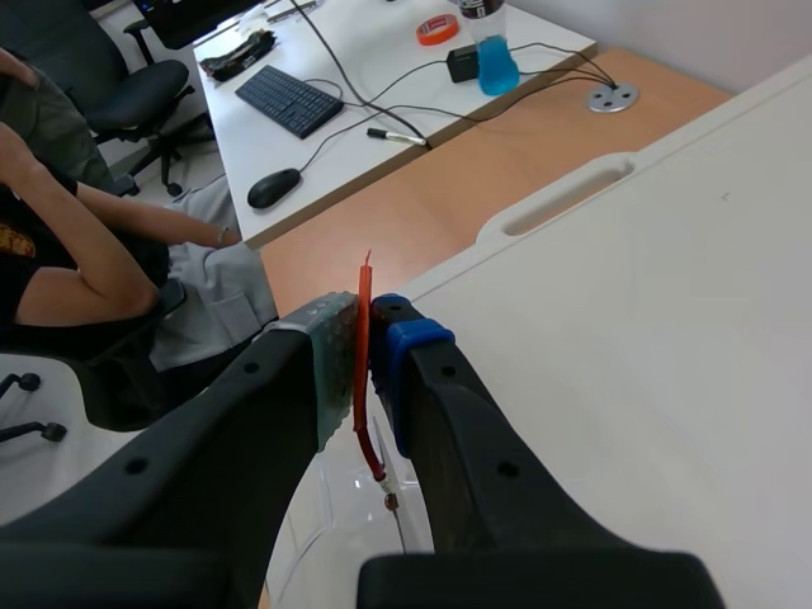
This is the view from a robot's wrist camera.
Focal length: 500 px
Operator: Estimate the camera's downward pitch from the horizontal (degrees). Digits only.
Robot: 48
